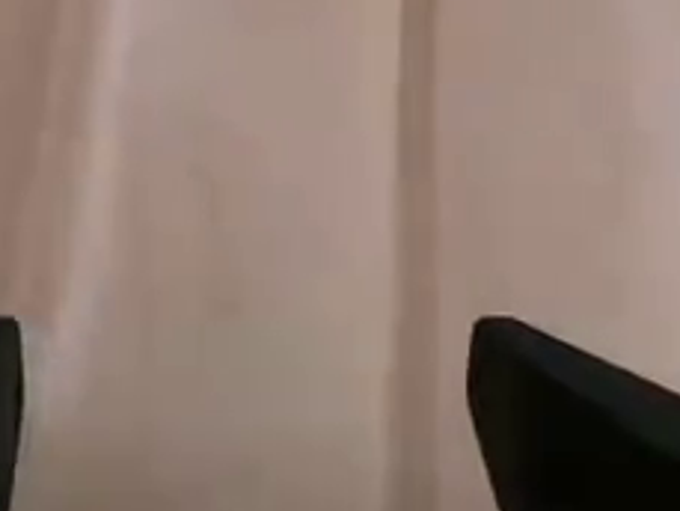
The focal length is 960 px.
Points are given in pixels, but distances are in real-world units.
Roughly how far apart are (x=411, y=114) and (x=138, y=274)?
56 mm

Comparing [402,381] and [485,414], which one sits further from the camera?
[402,381]

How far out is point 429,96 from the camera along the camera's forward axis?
0.171 m

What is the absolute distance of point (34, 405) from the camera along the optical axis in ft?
0.454

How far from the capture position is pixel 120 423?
0.463ft

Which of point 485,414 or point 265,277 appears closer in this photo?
point 485,414

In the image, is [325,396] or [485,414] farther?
[325,396]

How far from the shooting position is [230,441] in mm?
145

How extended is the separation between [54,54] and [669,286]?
110mm

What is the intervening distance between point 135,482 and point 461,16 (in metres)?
0.100

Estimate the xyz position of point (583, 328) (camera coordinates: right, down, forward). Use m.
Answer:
(0.038, 0.011, 0.165)

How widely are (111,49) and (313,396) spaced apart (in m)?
0.067

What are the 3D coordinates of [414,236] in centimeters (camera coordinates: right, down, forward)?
(1.1, -0.3, 16.3)

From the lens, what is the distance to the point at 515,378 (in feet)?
0.330

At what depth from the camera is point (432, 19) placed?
17.6 centimetres

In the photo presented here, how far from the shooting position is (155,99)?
158mm

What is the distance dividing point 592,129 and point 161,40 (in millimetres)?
77

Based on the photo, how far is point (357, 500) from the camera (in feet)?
0.484

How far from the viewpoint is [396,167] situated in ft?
0.543

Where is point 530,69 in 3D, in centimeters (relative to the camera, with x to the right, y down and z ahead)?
(3.3, -3.3, 17.9)
